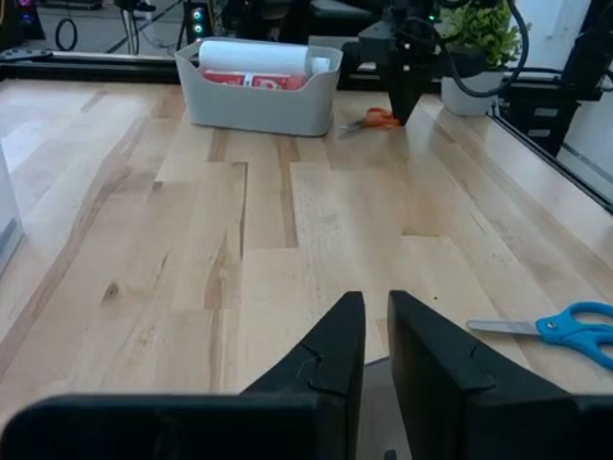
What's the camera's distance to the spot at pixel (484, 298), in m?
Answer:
That's 0.273 m.
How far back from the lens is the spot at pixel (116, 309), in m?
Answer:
Depth: 0.266 m.
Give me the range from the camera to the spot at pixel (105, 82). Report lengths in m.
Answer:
Looks like 0.670 m.
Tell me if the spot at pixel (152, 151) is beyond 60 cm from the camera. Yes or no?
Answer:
No.
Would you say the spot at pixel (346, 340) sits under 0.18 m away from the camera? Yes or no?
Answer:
Yes.
